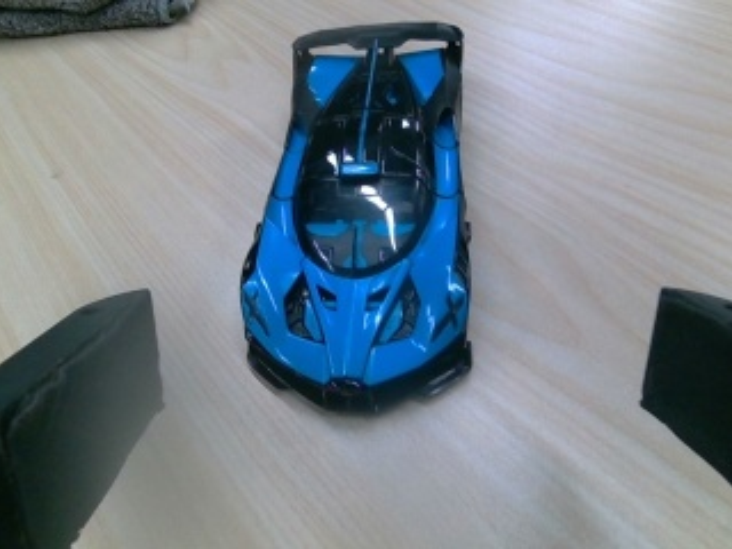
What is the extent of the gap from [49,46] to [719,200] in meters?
0.349

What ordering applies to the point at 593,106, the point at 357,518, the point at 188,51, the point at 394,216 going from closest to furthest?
1. the point at 357,518
2. the point at 394,216
3. the point at 593,106
4. the point at 188,51

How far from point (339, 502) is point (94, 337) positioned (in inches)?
3.27

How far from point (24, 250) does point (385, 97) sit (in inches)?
6.03

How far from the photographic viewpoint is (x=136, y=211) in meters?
0.199

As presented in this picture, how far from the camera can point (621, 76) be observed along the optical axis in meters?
0.218

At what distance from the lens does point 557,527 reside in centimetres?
12.1

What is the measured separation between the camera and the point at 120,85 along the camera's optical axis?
0.255 metres

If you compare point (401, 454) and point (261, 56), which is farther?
point (261, 56)

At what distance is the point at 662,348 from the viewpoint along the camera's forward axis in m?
0.087

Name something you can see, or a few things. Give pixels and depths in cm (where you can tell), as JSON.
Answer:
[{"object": "car", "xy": [364, 218], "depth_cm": 15.0}, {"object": "sock", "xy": [67, 17]}]

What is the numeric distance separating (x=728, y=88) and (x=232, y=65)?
22.7cm

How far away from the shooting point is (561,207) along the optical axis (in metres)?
0.179

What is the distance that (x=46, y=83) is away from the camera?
10.44 inches

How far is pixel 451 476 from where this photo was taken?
0.130 m

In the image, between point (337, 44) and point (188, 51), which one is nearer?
point (337, 44)

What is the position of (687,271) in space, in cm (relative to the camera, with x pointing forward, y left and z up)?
(15.9, -10.2, 0.1)

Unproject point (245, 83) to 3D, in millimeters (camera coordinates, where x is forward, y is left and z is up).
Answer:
(244, 60, 95)
